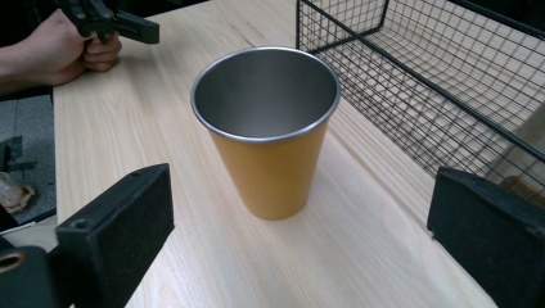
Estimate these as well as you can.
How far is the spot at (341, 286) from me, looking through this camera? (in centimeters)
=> Depth: 19.6 cm.
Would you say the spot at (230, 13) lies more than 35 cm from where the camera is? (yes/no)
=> yes
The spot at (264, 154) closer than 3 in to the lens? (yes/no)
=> no
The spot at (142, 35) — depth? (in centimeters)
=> Approximately 28.7 cm.
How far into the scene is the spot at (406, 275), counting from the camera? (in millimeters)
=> Roughly 198 mm.
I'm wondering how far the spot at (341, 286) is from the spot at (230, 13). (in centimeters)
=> I get 44.1 cm.
